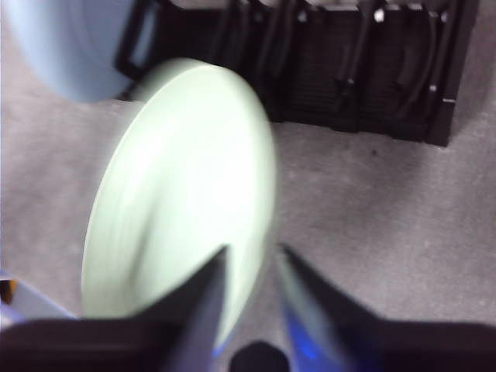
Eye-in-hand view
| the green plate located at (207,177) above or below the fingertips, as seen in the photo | above |
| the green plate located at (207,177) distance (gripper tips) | 8.5 cm |
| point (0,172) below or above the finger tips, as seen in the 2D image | above |
